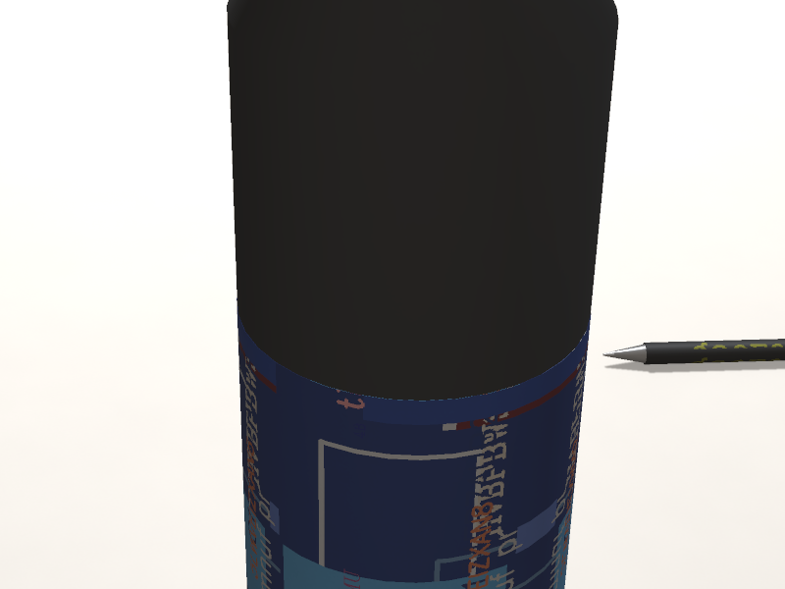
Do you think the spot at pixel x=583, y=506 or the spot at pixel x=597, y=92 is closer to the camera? The spot at pixel x=597, y=92
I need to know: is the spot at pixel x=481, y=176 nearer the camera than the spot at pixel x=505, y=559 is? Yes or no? Yes
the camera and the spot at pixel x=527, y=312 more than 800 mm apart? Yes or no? No
